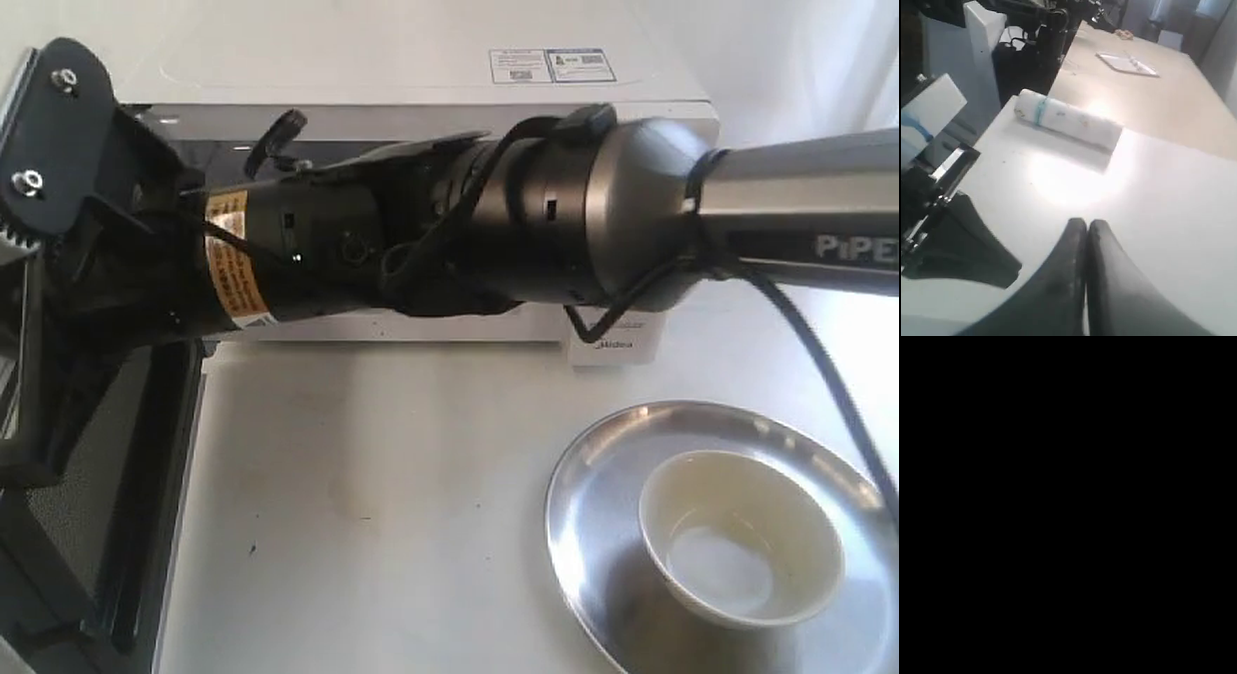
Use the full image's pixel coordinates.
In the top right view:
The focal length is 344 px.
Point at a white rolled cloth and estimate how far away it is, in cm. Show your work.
Position in the image: (1069, 119)
Opposite edges: (1018, 102), (1118, 138)
Apparent span = sqrt((1118 - 1018)**2 + (138 - 102)**2) = 106 px
True span ~ 23.8 cm
Distance from the camera = focal length * true span / apparent span = 344 * 23.8 / 106 = 77.2 cm
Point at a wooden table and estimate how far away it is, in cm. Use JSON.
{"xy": [1158, 91], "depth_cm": 133.7}
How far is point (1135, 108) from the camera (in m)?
1.10
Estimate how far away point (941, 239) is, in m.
0.21
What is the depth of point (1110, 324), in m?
0.06
